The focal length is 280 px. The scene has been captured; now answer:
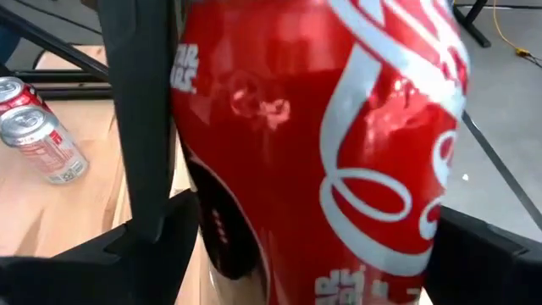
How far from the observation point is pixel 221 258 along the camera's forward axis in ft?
0.251

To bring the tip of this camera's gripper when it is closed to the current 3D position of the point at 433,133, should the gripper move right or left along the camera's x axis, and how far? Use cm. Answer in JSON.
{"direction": "right", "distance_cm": 2.2}

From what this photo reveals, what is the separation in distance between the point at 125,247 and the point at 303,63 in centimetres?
5.6

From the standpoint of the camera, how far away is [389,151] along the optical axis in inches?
2.20

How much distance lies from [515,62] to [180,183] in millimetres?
3134

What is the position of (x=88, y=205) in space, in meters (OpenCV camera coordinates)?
(-0.296, 0.084, 0.429)

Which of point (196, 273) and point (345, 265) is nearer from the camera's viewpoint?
point (345, 265)

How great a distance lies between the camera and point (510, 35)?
2652 millimetres

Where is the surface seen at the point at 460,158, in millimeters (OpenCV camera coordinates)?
(1141, 41, 1689)

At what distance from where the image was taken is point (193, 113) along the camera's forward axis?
5.7 cm

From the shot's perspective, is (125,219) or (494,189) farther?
(494,189)

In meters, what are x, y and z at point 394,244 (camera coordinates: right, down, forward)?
(0.028, 0.022, 0.064)

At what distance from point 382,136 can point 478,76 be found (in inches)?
111.04

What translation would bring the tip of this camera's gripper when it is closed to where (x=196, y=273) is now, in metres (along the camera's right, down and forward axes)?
(-0.123, 0.153, 0.278)

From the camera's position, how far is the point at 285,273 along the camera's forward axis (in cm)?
6.7

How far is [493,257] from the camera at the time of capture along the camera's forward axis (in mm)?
62

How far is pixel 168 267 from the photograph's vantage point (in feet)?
0.261

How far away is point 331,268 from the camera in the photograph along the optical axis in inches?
2.55

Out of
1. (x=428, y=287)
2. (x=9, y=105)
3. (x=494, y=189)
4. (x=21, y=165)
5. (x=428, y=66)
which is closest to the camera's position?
(x=428, y=66)

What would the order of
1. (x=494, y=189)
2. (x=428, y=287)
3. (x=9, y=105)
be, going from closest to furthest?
(x=428, y=287) → (x=9, y=105) → (x=494, y=189)

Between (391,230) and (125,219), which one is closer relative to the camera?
(391,230)

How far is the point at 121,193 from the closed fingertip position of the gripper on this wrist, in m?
0.430

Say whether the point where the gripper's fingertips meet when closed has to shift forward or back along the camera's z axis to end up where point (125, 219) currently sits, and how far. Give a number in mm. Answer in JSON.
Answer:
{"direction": "forward", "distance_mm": 312}

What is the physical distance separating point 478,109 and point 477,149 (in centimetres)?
42.0

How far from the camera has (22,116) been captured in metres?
0.370

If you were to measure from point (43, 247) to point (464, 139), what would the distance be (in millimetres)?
2126

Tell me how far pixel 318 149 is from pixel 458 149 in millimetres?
2035
